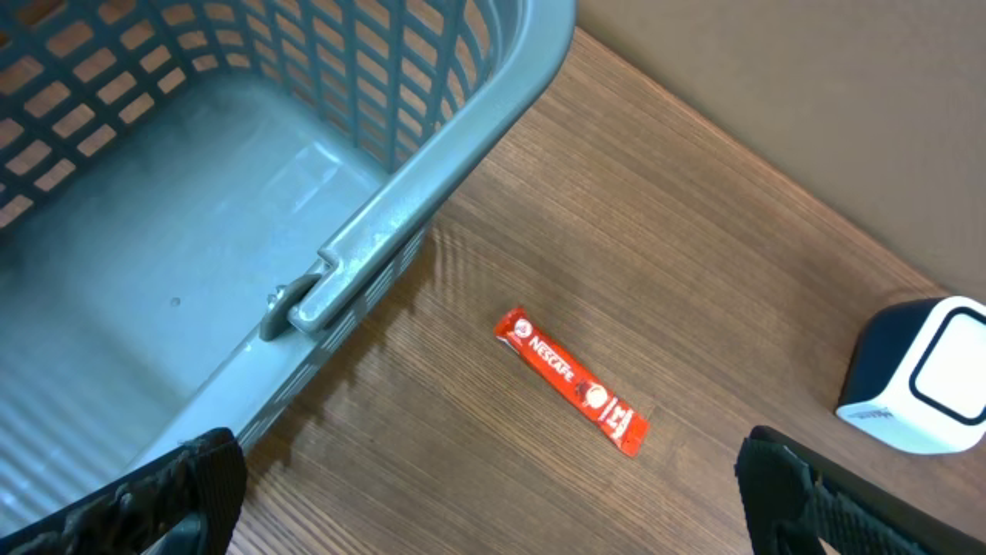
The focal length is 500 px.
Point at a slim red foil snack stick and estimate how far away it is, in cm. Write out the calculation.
Position in the image: (624, 426)
Opposite edges: (503, 317), (641, 442)
Size in the image = sqrt((641 - 503)^2 + (442 - 317)^2) = 186 px
Real size: about 15.7 cm
Depth = focal length * real size / size in the image = 500 * 15.7 / 186 = 42.2 cm
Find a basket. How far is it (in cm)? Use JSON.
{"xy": [244, 137], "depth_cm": 40.4}
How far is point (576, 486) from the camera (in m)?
0.406
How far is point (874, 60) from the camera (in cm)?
38.0
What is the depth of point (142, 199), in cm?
37.9
